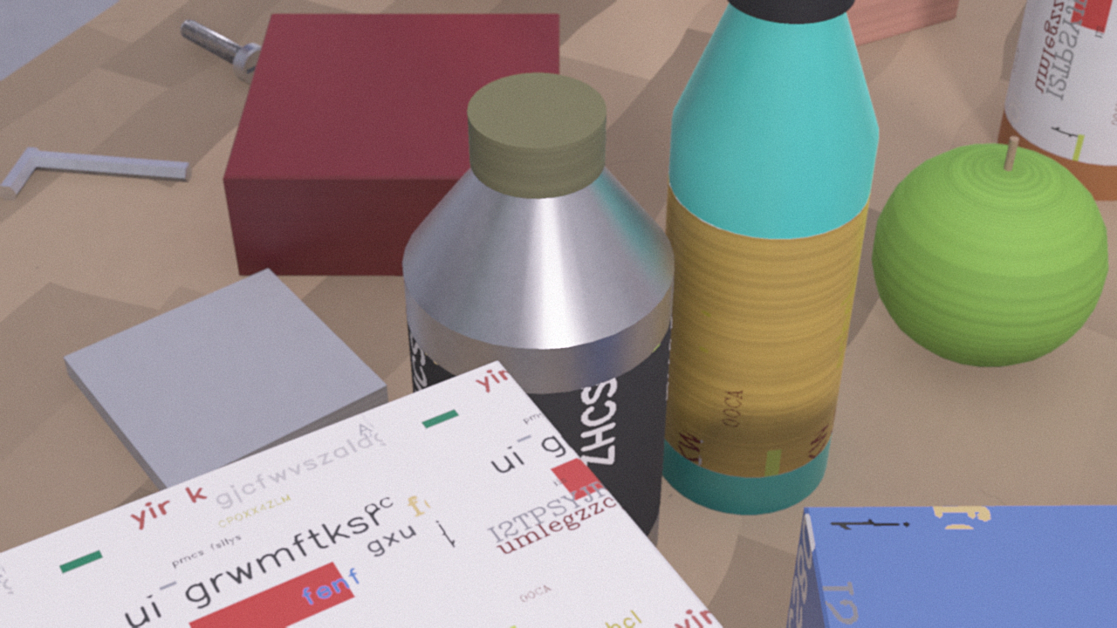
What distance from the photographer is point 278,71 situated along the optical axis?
0.52 metres

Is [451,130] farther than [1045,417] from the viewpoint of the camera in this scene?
Yes

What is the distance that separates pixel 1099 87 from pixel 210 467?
30.9cm

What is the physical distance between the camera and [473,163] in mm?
334

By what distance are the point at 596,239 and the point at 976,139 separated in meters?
0.27

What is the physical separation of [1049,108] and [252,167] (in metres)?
0.27

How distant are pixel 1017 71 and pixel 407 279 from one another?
278 mm

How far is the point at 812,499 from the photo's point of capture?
1.402 feet

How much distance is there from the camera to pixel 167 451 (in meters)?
0.43

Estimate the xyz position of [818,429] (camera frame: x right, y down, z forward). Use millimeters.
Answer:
(69, 31, 411)

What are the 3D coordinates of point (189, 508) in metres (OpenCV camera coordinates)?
(-0.051, 0.027, 0.211)

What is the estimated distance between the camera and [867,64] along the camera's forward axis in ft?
1.98

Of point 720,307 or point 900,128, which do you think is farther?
point 900,128

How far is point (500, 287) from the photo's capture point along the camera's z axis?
0.33 m

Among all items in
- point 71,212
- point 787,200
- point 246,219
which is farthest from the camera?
point 71,212

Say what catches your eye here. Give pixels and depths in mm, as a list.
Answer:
- hex key [90, 167]: 544 mm
- tile [222, 379]: 454 mm

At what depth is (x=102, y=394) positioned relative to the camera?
1.474ft

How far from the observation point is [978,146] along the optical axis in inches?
17.95
